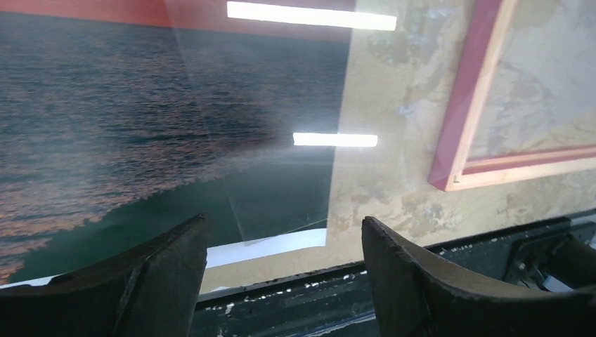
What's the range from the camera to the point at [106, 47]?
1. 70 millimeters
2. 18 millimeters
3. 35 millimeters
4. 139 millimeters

4

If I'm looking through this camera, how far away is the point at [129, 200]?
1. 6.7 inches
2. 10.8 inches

1

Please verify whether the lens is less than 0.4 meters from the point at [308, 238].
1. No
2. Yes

2

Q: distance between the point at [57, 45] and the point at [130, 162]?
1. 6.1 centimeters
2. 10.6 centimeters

1

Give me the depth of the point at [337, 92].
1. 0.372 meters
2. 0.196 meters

2

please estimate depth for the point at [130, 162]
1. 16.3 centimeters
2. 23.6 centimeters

1

